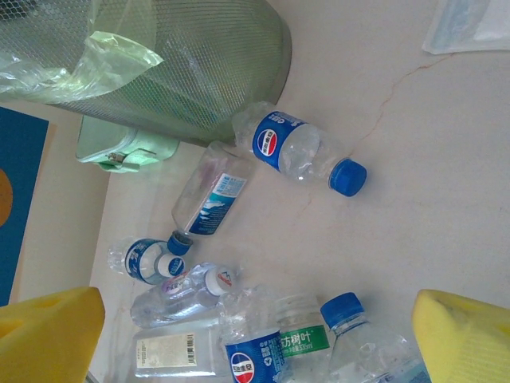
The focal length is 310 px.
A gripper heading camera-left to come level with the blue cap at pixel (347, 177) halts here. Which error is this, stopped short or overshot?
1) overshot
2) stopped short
1
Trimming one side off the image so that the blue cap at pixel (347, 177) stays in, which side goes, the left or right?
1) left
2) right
1
